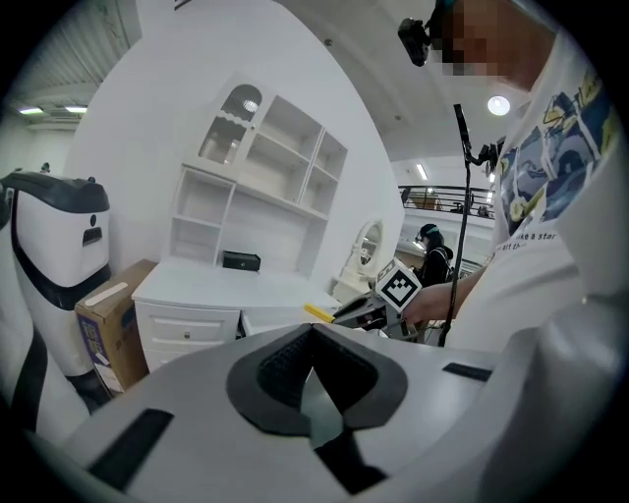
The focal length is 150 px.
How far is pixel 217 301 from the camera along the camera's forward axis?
46.6 centimetres

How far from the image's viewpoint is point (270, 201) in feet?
3.15

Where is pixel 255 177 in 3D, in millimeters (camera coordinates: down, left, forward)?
(-496, 386, 893)

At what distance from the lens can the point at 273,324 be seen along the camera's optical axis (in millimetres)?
638

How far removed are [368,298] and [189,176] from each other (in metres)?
0.97

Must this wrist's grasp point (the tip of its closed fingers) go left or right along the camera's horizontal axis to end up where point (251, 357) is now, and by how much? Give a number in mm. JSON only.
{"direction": "left", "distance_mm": 38}

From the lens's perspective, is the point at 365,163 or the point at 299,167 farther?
the point at 365,163

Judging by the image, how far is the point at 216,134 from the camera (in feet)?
1.87

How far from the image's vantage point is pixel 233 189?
0.68 meters

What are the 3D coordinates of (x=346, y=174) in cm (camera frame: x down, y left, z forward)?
(-73.0, -31.6, 129.1)

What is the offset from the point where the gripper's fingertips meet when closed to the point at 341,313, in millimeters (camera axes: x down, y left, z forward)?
(89, -57, 210)

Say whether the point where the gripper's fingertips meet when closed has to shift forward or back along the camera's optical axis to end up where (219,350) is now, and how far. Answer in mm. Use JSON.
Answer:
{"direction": "back", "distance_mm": 49}

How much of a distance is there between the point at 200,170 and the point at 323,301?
0.92m

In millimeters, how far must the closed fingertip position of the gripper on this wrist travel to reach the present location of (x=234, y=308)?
496

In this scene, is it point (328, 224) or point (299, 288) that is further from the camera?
point (328, 224)

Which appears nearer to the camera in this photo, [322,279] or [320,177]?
[320,177]

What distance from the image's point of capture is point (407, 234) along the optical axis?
4231 mm

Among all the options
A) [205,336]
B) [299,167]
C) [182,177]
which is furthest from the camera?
[299,167]

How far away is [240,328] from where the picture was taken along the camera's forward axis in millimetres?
522

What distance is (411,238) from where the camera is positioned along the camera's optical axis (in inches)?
168.67

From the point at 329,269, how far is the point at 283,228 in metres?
0.66

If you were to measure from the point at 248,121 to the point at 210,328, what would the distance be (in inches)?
38.53

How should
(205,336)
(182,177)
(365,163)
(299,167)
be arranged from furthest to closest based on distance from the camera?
1. (365,163)
2. (299,167)
3. (182,177)
4. (205,336)

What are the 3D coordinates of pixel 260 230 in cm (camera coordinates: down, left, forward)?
(-15.1, 37.1, 102.1)

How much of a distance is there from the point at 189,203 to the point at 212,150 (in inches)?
13.63

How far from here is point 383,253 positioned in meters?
2.05

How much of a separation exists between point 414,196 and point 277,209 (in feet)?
15.16
